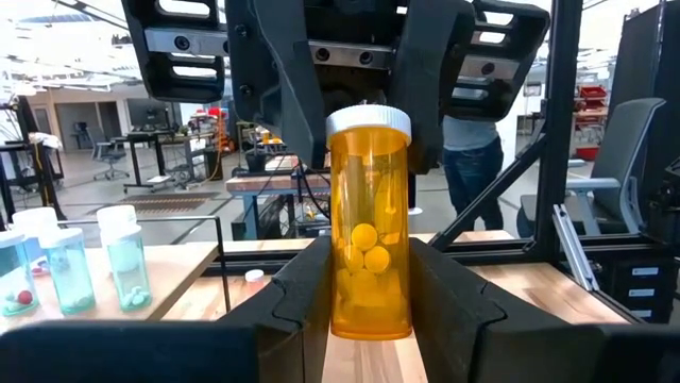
Query: Suppose someone stood far beyond both objects, looking straight back toward the camera. Which would be nearer to them, the medicine bottle located at (17, 287) or the white cap located at (376, 116)?
Result: The medicine bottle.
Query: With only leftward moves allowed in the camera's view, which of the medicine bottle located at (17, 287) or the white cap located at (376, 116) should be moved to close the gap between them?
Result: The white cap.
Query: Should a hand pushing the medicine bottle located at (17, 287) toward the gripper rest on its left side, camera's view?
Result: Yes.
Query: Pulled directly away from the camera, would the white cap located at (376, 116) lead the way ahead of the medicine bottle located at (17, 287)?
Result: No.
